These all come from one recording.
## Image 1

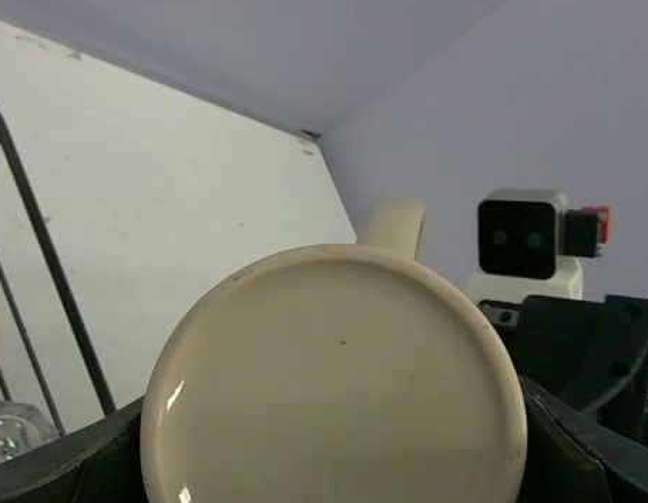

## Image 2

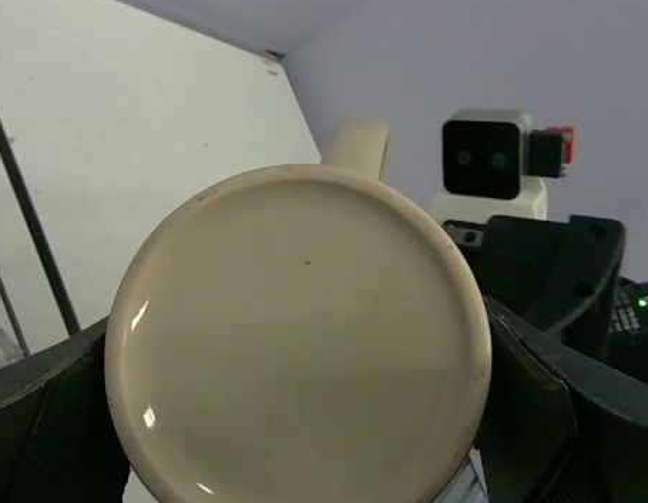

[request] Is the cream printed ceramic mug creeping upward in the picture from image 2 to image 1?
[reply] no
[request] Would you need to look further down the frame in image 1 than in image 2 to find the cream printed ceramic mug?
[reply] yes
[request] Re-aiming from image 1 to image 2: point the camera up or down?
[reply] down
